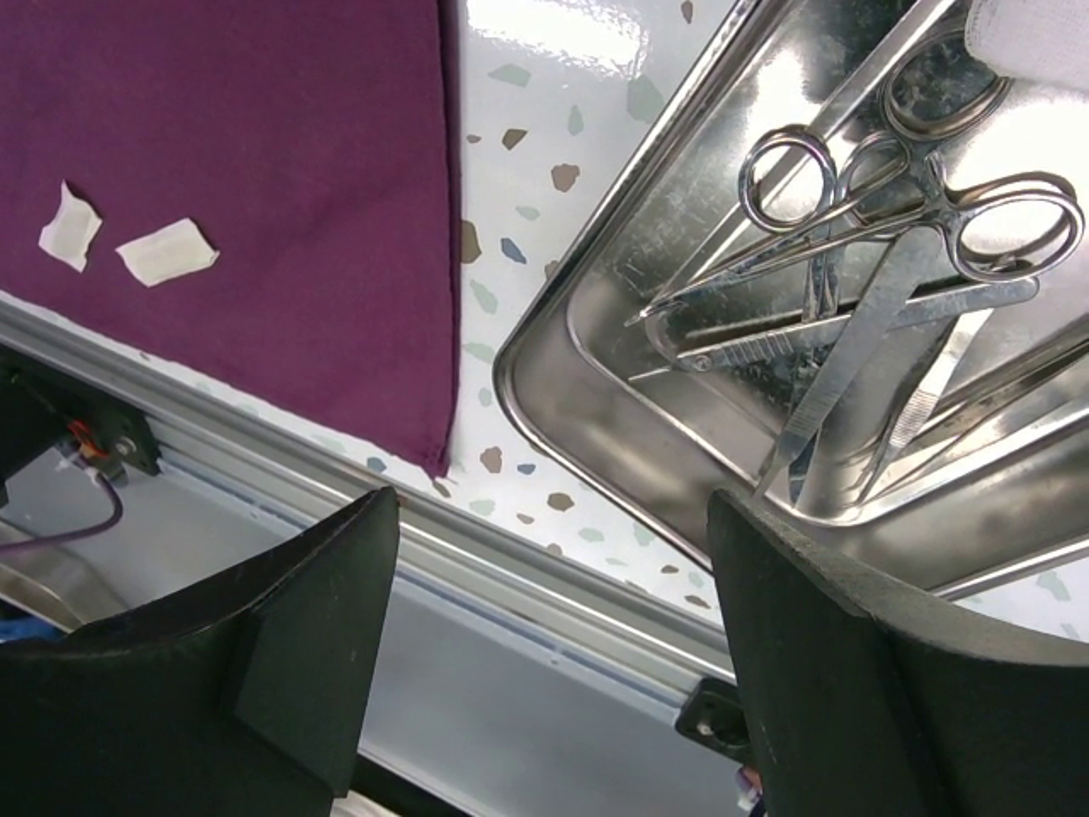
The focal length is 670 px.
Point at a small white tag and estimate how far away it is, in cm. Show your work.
Position in the image: (176, 251)
Opposite edges: (158, 230), (178, 277)
Apparent size = sqrt((178 - 158)^2 + (277 - 230)^2) = 51 px
Physical size ≈ 2.4 cm
Depth = focal length * physical size / apparent size = 670 * 2.4 / 51 = 31.5 cm
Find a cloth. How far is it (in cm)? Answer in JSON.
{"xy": [281, 123], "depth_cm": 24.5}
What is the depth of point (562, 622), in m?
0.41
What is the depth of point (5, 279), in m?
0.41
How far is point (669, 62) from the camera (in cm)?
18.2
